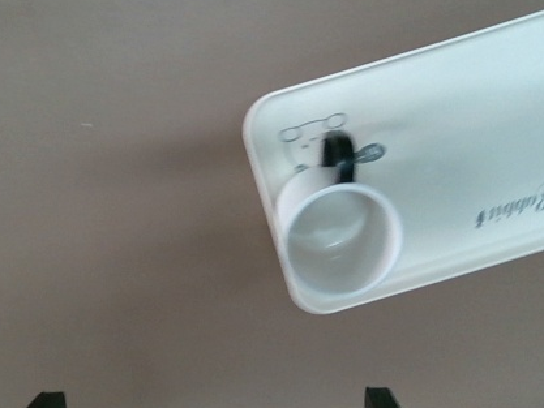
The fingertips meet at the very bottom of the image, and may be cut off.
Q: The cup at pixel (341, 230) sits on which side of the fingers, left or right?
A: right
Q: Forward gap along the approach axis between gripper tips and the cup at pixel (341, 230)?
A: 0.312 meters
